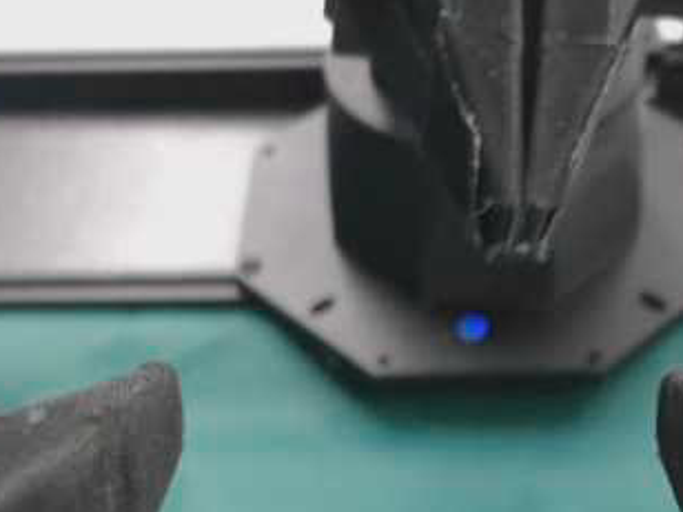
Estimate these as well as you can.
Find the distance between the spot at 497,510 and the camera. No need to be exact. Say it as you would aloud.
forty-eight centimetres
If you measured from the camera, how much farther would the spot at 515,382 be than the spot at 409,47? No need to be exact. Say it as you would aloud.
thirty centimetres
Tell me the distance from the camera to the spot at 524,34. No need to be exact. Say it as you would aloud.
twenty centimetres
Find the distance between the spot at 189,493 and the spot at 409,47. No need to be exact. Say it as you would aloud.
thirty-one centimetres
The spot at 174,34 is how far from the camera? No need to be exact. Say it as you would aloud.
seventy-eight centimetres
